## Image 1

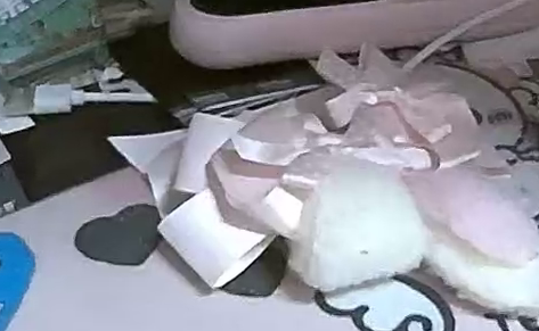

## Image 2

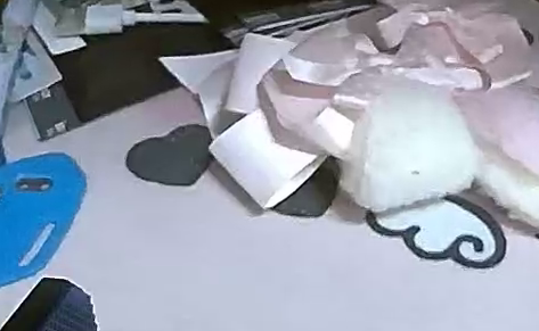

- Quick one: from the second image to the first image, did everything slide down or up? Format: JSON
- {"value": "down"}
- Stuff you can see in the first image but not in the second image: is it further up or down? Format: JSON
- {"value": "up"}
